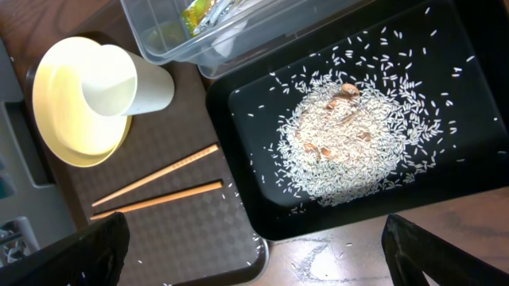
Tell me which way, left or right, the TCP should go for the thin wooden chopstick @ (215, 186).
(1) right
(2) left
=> 2
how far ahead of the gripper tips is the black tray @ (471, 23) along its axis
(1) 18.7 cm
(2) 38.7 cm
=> 1
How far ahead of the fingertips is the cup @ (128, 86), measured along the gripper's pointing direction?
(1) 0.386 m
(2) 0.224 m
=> 2
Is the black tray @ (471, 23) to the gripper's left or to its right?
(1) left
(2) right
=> 2
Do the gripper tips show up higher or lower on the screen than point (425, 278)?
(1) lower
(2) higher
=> 2
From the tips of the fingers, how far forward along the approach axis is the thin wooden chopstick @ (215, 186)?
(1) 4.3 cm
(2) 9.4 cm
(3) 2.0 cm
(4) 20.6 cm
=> 4
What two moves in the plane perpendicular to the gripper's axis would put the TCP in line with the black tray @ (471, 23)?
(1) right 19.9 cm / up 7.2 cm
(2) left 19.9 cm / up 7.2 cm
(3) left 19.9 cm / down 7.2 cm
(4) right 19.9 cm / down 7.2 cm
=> 1
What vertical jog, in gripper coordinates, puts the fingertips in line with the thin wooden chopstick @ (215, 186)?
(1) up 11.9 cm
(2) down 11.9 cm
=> 2
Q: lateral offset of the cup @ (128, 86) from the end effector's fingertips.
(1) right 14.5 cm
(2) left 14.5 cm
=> 2
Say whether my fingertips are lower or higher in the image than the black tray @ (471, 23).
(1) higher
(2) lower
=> 2
